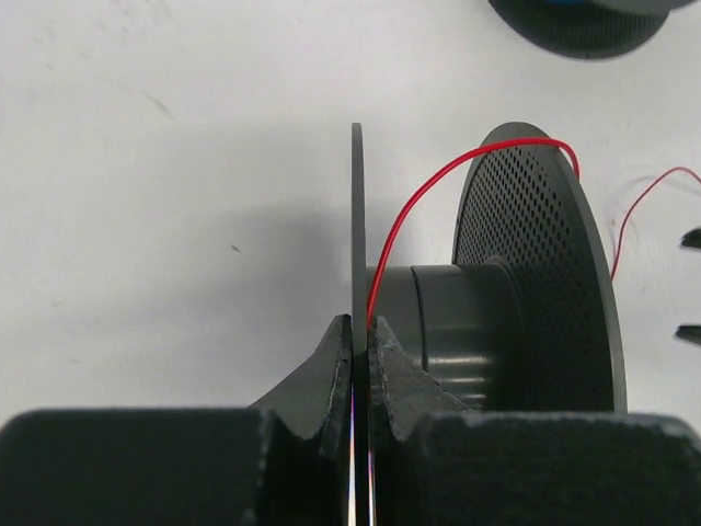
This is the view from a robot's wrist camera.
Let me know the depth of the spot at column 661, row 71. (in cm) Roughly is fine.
Approx. 41 centimetres
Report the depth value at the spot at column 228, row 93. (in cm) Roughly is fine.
Approx. 36 centimetres
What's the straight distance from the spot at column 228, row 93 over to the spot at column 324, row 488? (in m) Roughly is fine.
Approx. 0.35 metres
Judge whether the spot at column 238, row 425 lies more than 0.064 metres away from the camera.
No
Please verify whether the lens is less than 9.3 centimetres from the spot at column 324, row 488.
Yes
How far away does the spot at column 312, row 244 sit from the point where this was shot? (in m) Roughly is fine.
Approx. 0.35 metres
